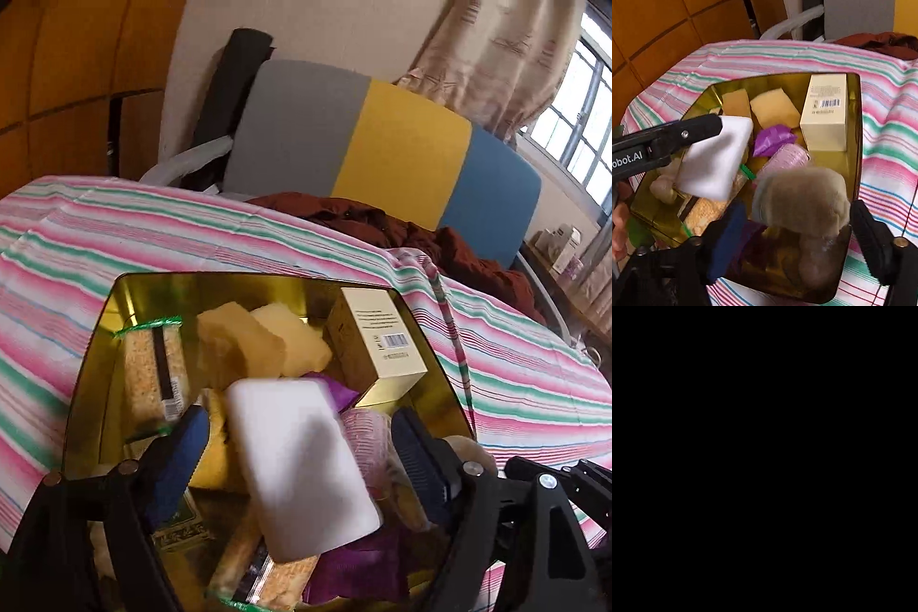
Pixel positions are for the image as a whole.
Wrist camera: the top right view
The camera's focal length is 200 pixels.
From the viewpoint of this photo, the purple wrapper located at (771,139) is 22.4 cm away.
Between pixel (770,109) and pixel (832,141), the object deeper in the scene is pixel (770,109).
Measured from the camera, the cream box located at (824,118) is 19.8 cm away.
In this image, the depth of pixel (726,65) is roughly 52.2 cm.
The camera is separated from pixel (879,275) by 5.6 cm.
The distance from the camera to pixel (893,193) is 16.5 cm.
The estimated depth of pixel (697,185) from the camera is 17.2 cm.
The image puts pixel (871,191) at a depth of 18.0 cm.
